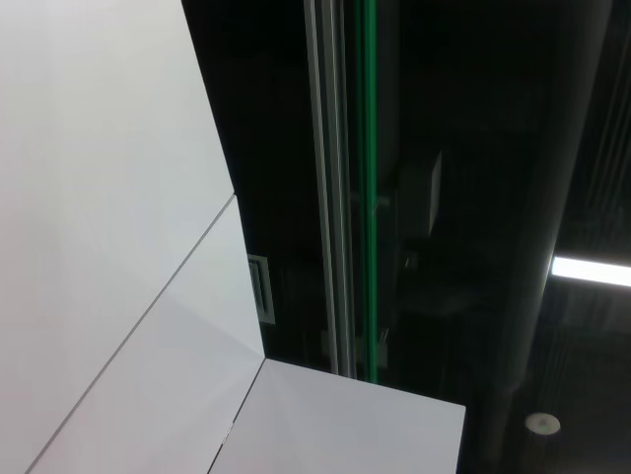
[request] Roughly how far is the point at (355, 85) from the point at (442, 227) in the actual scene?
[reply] I'd say 0.78 m.
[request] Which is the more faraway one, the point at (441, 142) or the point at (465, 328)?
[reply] Probably the point at (465, 328).
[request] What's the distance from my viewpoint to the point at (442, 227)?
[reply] Estimated at 2.69 m.
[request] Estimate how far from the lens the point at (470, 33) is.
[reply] The depth is 2.16 m.
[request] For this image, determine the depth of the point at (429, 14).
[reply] The depth is 2.15 m.
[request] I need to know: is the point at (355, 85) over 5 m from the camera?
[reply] no
